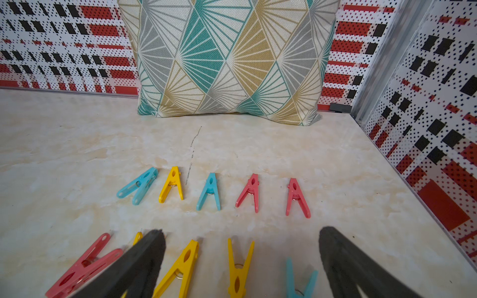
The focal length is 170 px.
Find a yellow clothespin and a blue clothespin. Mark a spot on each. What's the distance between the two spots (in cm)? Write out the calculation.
Yellow clothespin: pixel (182, 266), depth ≈ 16.6 cm
Blue clothespin: pixel (143, 182), depth ≈ 23.9 cm
Offset across the image ≈ 10.3 cm
Depth offset = 23.9 − 16.6 = 7.3 cm
Distance = √(offset across the image² + depth offset²) = √(10.3² + 7.3²) = 12.6 cm
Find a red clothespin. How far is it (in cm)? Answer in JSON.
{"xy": [87, 267], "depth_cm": 16.4}
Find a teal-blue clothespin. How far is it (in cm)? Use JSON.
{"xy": [209, 189], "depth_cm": 23.8}
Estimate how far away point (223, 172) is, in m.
0.273
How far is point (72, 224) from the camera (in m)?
0.205
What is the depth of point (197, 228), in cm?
20.6
